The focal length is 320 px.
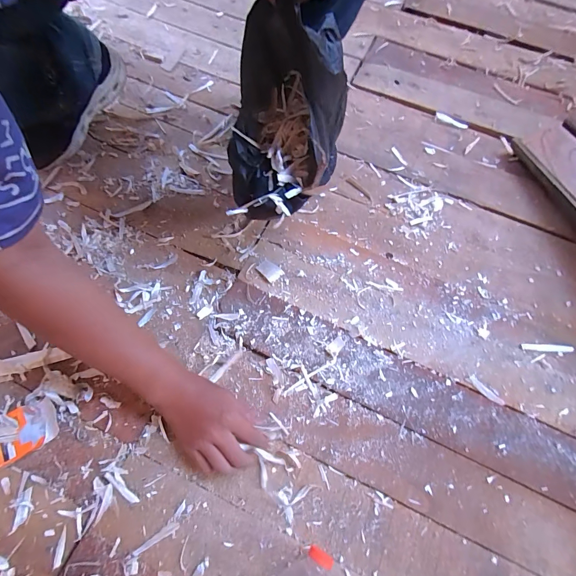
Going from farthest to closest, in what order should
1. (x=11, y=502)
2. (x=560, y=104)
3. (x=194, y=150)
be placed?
(x=560, y=104) → (x=194, y=150) → (x=11, y=502)

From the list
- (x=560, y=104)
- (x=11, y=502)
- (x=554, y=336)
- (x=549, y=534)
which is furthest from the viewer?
(x=560, y=104)

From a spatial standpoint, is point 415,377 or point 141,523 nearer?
point 141,523

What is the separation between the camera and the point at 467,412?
0.444 m

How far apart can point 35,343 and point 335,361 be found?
0.417 meters

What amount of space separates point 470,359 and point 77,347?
0.502 meters

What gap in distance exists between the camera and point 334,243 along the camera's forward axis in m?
0.541

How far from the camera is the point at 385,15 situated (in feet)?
2.576

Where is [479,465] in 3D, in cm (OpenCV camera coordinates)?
(24.3, 22.8, 41.9)

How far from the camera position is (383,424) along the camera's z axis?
0.432m

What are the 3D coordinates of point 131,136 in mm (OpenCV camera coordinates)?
(-288, -275, 592)

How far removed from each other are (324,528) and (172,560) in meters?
0.176

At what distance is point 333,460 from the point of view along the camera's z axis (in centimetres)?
40.7

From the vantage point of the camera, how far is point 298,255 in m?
0.523

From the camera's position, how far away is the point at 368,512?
38.7cm

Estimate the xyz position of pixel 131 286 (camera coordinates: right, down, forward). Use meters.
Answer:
(-0.236, -0.002, 0.475)

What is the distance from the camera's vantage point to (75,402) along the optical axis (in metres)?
0.395

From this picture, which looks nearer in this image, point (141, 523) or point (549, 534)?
point (141, 523)

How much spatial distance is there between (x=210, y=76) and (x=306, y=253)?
443 mm

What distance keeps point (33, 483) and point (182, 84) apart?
71.1 centimetres

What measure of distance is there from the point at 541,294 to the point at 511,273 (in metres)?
0.053

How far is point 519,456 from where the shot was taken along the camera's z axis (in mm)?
428

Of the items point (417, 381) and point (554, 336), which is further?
point (554, 336)
